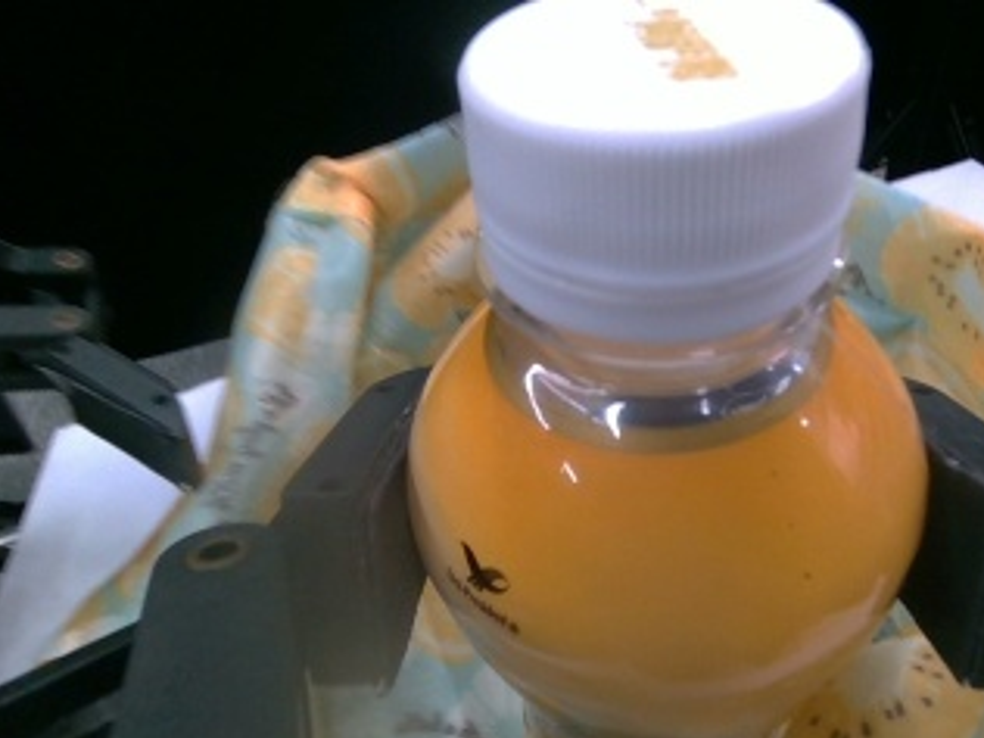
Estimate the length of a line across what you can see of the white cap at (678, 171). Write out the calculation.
Actual size: about 3.1 cm
Endpoints: (471, 171), (854, 171)
Apparent size = 854 - 471 = 383 px
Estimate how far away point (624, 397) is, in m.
0.06
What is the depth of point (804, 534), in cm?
6.5
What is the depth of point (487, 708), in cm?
20.3
